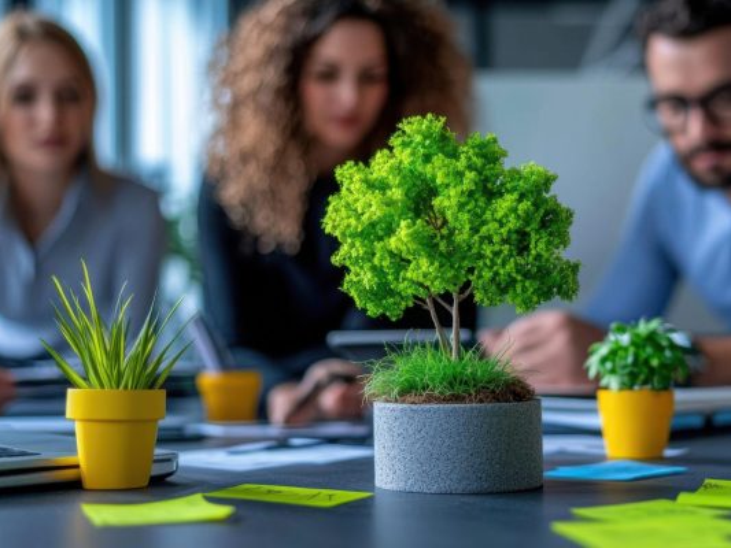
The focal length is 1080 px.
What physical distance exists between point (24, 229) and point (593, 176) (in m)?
1.65

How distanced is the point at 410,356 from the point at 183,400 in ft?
5.26

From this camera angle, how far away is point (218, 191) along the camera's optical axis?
8.60ft

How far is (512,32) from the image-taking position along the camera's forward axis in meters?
8.81

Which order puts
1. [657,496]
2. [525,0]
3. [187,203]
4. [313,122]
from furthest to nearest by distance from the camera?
[525,0] → [187,203] → [313,122] → [657,496]

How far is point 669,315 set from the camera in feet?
10.6

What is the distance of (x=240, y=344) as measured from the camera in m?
2.58

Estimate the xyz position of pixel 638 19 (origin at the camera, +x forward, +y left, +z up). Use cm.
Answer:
(274, -70, 65)

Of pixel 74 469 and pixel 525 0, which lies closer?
pixel 74 469

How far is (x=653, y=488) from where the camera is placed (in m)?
0.96

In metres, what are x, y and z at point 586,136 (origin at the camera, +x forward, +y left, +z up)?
(3.32, -0.68, 0.43)

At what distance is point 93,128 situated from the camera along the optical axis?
2882mm

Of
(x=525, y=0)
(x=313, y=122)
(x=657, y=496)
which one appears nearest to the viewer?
(x=657, y=496)

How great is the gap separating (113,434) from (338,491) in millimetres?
208

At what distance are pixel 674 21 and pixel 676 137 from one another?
0.90ft

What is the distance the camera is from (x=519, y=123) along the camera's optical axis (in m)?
3.34

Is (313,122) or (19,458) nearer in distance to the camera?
(19,458)

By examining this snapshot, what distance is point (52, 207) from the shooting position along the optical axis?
2.88 metres

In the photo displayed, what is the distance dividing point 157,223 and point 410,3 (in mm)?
873

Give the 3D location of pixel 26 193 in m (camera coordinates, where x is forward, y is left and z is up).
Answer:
(2.87, 0.88, 0.21)

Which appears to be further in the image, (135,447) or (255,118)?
(255,118)

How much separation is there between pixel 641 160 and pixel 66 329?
8.45 feet

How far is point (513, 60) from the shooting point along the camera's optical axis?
8.84 metres
